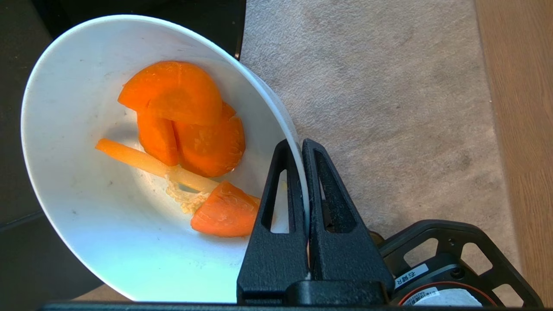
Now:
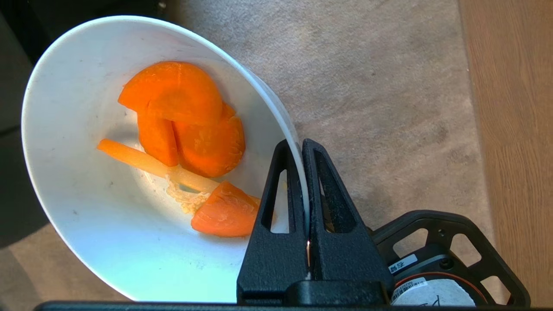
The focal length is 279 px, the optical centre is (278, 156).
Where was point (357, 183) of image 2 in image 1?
[382, 210]
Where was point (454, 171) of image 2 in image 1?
[478, 197]
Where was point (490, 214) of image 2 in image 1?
[515, 238]
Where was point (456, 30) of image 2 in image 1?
[479, 64]
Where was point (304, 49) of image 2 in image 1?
[331, 85]
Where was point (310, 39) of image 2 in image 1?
[336, 76]
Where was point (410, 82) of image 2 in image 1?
[434, 113]
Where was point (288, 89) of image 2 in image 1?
[315, 122]
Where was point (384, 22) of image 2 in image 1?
[408, 58]
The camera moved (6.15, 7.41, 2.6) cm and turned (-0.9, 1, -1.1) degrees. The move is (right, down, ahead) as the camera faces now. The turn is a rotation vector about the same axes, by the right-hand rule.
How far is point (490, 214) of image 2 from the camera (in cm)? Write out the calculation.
Match in image 1: (515, 238)
Lens distortion: small
Without the rotation = (515, 238) rotated by (0.9, -1, 1.1) degrees = (504, 237)
Shift in y = 237 - 214 = 23 px
Pixels from centre = 237 - 156 = 81 px
Depth = (focal length × move down - pixels from centre × move ahead) / shift = (279 × 7.41 - 81 × 2.6) / 23 = (2067.39 - 210.6) / 23 = 1856.79 / 23 = 80.7 cm
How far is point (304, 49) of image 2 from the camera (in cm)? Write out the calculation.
Match in image 1: (331, 85)
Lens distortion: small
Without the rotation = (331, 85) rotated by (0.9, -1, 1.1) degrees = (328, 82)
Shift in y = 82 - 49 = 33 px
Pixels from centre = 82 - 156 = -74 px
Depth = (focal length × move down - pixels from centre × move ahead) / shift = (279 × 7.41 - (-74) × 2.6) / 33 = (2067.39 - (-192.4)) / 33 = 2259.79 / 33 = 68.5 cm
